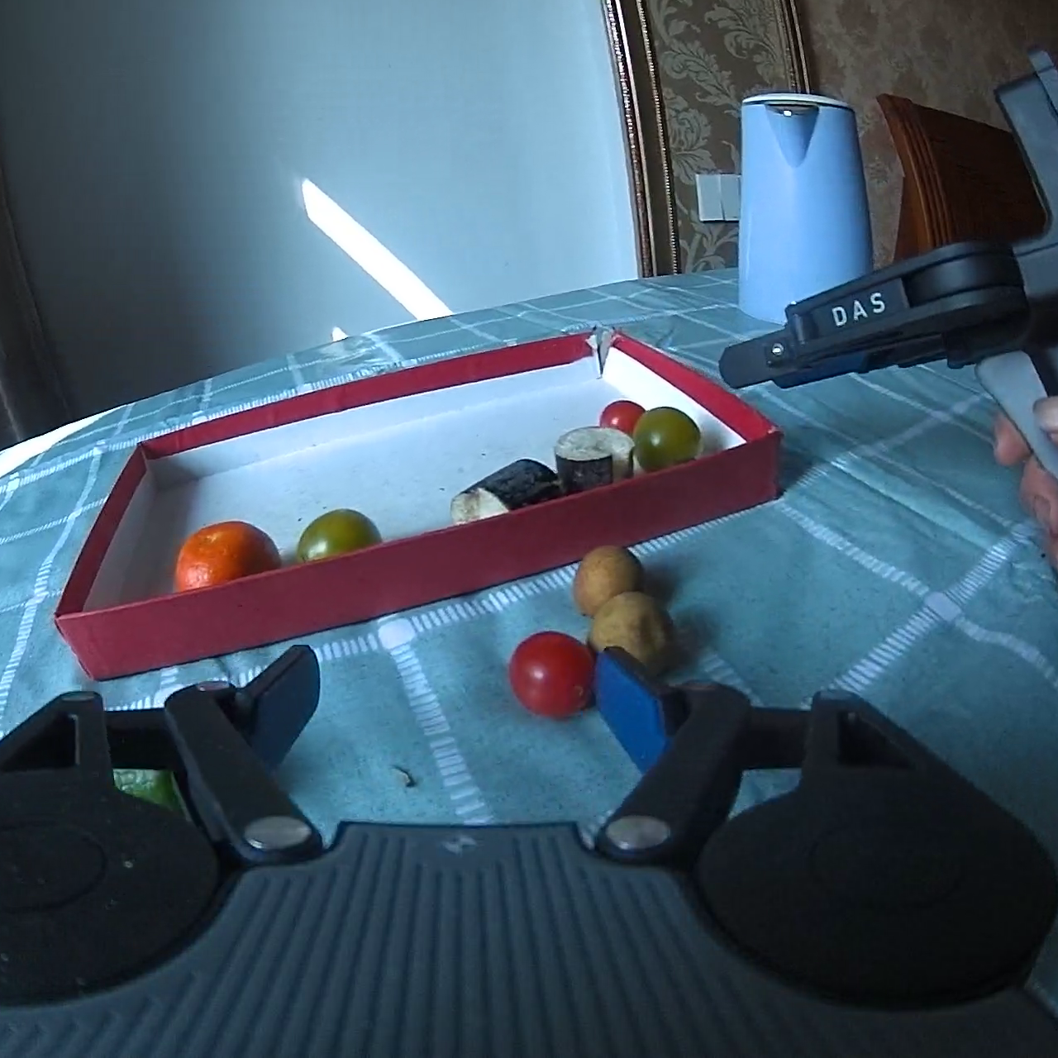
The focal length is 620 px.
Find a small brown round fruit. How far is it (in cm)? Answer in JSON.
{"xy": [607, 570], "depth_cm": 20.3}
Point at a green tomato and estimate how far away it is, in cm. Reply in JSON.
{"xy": [341, 530], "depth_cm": 23.3}
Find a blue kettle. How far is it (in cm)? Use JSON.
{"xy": [805, 224], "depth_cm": 46.1}
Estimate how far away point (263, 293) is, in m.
1.100
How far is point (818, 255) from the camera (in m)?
0.468
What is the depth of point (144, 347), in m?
1.122
